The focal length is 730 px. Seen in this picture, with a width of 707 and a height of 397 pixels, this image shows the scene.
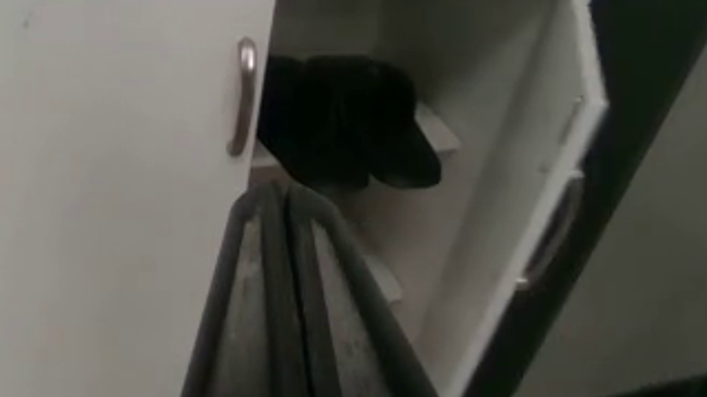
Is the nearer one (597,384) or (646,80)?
(646,80)

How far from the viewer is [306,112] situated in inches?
24.48

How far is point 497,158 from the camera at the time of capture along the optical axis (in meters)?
0.625

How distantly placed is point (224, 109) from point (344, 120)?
0.183m

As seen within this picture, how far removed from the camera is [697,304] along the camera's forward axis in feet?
2.985

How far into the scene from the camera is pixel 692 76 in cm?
64.9

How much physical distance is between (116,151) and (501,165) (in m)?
0.323

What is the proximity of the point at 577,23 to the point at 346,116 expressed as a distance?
189mm

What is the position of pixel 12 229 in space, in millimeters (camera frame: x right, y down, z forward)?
(-221, 19, 437)

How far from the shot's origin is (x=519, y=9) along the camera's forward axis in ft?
1.886

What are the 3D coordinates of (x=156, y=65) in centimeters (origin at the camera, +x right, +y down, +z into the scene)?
(-11.8, -7.9, 42.0)

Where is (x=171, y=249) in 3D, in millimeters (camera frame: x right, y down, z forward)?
(-133, 37, 511)

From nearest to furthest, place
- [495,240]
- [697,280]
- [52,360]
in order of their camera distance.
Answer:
[52,360]
[495,240]
[697,280]

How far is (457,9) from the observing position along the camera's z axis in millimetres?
650

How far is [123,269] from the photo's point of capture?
1.642 ft

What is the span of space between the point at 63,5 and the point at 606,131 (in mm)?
510

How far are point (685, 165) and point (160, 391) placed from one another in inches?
20.34

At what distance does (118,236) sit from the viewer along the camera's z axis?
1.578 ft

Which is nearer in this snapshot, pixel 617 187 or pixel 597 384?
pixel 617 187

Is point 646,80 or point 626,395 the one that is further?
point 626,395

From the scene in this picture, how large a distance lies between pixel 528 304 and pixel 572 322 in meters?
0.047

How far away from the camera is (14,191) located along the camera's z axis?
42.3 centimetres

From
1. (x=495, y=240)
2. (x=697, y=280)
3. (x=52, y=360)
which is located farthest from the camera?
(x=697, y=280)
